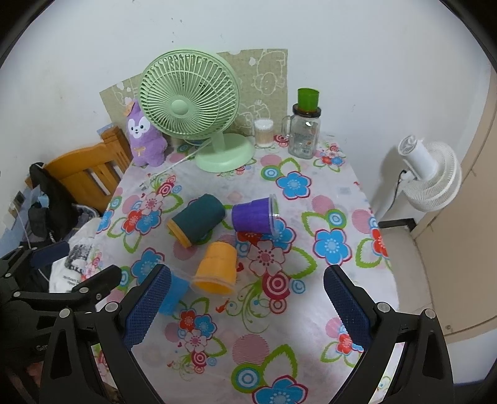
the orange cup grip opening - 60 mm
